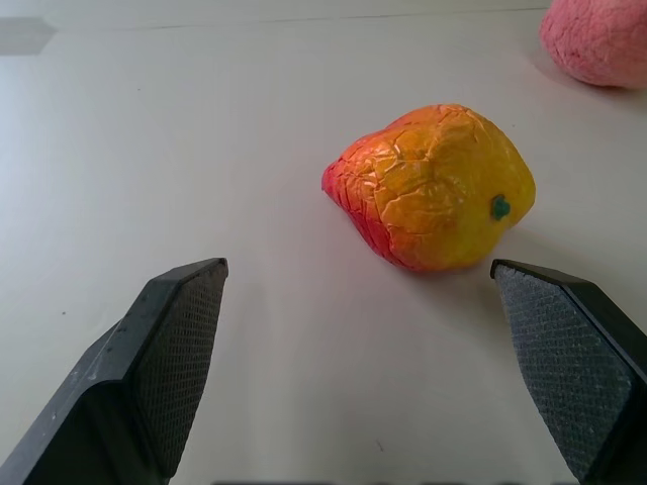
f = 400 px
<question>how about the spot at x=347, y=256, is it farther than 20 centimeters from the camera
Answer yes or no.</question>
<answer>No.</answer>
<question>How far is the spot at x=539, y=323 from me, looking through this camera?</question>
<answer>It's about 8.2 centimeters away.</answer>
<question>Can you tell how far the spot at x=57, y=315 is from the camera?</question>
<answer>Looks like 13.1 centimeters.</answer>
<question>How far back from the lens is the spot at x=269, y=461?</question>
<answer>Approximately 10.1 centimeters.</answer>
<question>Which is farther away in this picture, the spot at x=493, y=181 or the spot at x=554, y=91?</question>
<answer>That would be the spot at x=554, y=91.</answer>
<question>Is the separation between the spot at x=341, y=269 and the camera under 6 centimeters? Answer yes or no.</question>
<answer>No.</answer>
